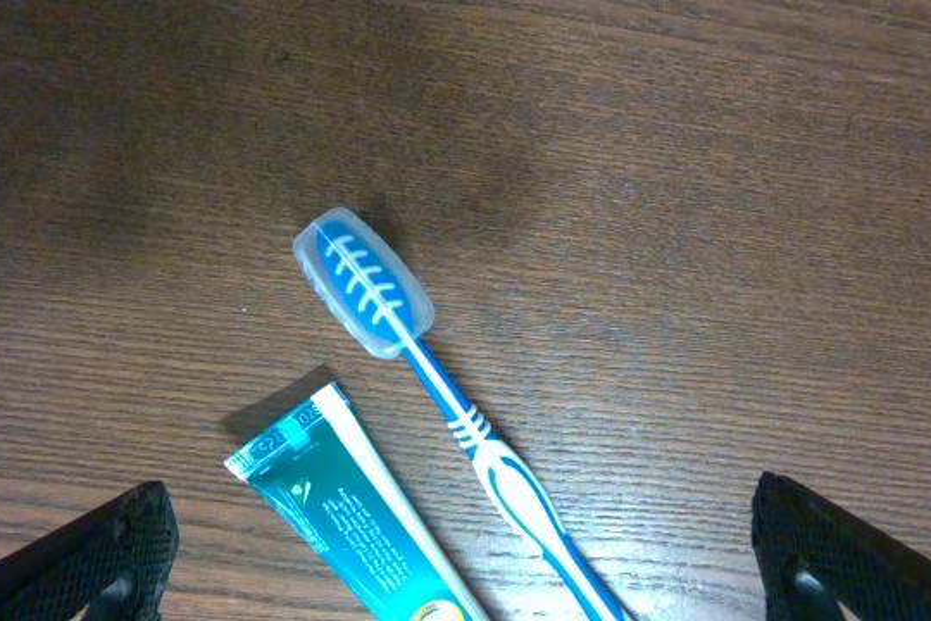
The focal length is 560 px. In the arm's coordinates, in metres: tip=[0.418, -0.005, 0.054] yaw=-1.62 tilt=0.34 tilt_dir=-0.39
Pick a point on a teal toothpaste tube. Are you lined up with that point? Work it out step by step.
Teal toothpaste tube: pixel (312, 466)
Spot straight below the gripper: (418, 410)
Error right in the picture ≈ -0.027 m
Error up in the picture ≈ -0.012 m
Picture right, in the arm's axes = (cos(yaw), sin(yaw)) = (cos(-1.62), sin(-1.62)) = (-0.049, -0.999)
Picture up, in the arm's axes = (-sin(yaw), cos(yaw)) = (0.999, -0.049)
Move = error right * picture right + error up * picture up = -0.027 * (-0.049, -0.999) + (-0.012) * (0.999, -0.049) = (-0.011, 0.028) m
Target = tip + move = (0.418, -0.005) + (-0.011, 0.028) = (0.407, 0.023) m
Distance to move = sqrt((-0.011)^2 + 0.028^2) = 0.030 m
Lined up (within 0.02 m)? 0.030 >= 0.02, so no
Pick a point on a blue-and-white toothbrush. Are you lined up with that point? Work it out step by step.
Blue-and-white toothbrush: pixel (366, 285)
Spot straight below the gripper: (418, 410)
Error right in the picture ≈ -0.013 m
Error up in the picture ≈ 0.036 m
Picture right, in the arm's axes = (cos(yaw), sin(yaw)) = (cos(-1.62), sin(-1.62)) = (-0.049, -0.999)
Picture up, in the arm's axes = (-sin(yaw), cos(yaw)) = (0.999, -0.049)
Move = error right * picture right + error up * picture up = -0.013 * (-0.049, -0.999) + 0.036 * (0.999, -0.049) = (0.037, 0.011) m
Target = tip + move = (0.418, -0.005) + (0.037, 0.011) = (0.455, 0.006) m
Distance to move = sqrt(0.037^2 + 0.011^2) = 0.039 m
Lined up (within 0.02 m)? 0.039 >= 0.02, so no
